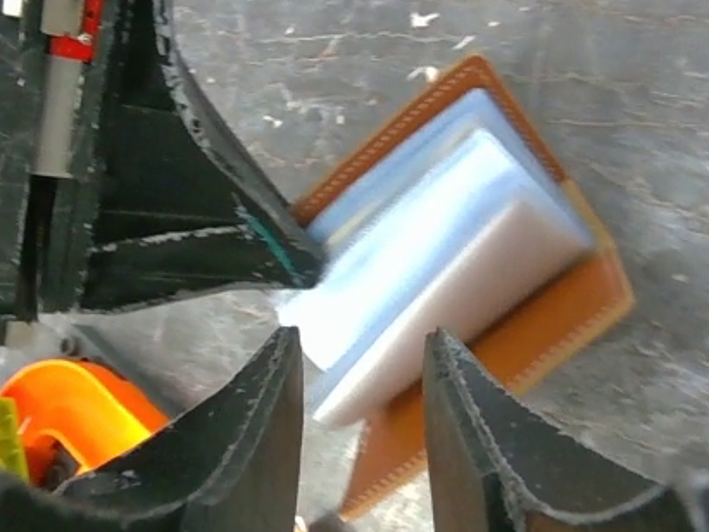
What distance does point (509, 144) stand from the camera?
0.22 meters

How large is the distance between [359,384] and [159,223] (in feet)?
0.24

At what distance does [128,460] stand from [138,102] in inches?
4.50

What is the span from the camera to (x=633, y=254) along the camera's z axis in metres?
0.25

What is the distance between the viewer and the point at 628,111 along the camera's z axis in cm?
25.5

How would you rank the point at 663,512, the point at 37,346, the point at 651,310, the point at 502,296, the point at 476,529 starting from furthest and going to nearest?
the point at 37,346, the point at 651,310, the point at 502,296, the point at 476,529, the point at 663,512

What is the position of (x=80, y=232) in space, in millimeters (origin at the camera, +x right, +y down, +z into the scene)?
(-66, -8, 182)

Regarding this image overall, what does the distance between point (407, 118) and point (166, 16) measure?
3.46 inches

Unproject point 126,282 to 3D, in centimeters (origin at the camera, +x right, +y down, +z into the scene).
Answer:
(-6.4, 0.5, 21.1)

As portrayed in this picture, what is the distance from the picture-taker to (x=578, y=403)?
246mm

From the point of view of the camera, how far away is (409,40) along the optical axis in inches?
11.83

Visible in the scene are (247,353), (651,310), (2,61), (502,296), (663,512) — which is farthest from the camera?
(247,353)

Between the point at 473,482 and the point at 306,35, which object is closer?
the point at 473,482

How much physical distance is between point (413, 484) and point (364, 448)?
3.6cm

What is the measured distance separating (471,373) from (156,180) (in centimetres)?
11.6

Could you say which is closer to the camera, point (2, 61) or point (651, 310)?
point (2, 61)

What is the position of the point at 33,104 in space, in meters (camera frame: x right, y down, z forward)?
(-0.065, -0.033, 0.152)

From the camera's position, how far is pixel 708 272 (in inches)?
9.22

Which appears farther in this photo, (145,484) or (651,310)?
(651,310)

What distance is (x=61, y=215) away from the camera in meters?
0.18

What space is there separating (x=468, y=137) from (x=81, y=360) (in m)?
0.21

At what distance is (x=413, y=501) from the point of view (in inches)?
10.52

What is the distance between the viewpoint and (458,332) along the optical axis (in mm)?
224
